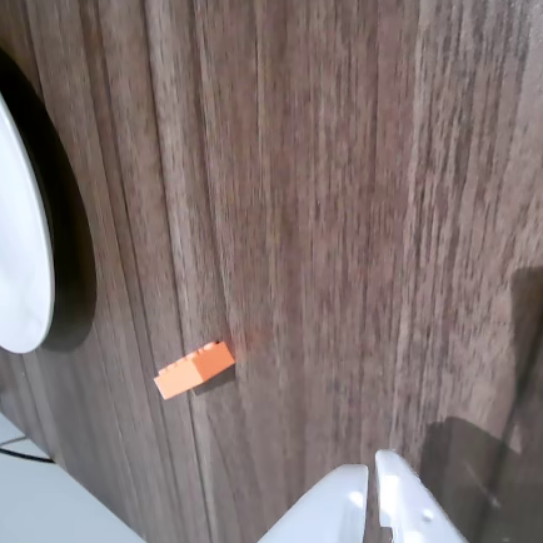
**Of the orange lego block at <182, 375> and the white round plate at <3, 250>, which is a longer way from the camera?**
The white round plate.

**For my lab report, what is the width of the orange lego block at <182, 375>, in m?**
0.012 meters.

